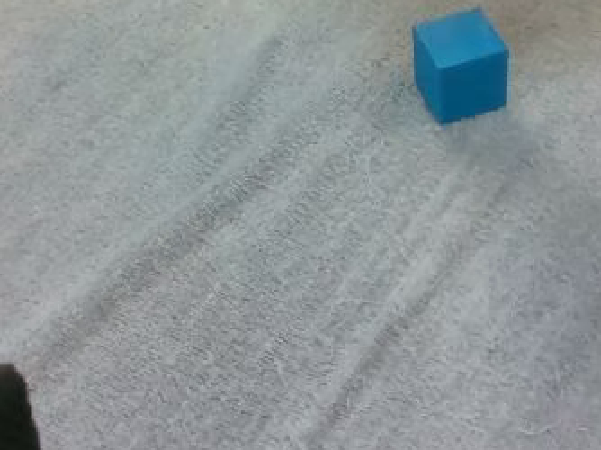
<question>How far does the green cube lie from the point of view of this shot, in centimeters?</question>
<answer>Can't see any green cube</answer>
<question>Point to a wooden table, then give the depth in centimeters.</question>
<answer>Not in the image</answer>
<question>I want to know how far the point at [475, 171] is from the camera. Report lengths in centimeters.</question>
<answer>56</answer>
<question>At which pixel can you see the blue cube, and how far away, in centimeters?</question>
<answer>[461, 65], 56 cm</answer>
<question>Is it more than 80 cm from the camera to the point at [42, 146]? Answer yes or no.</question>
<answer>No</answer>
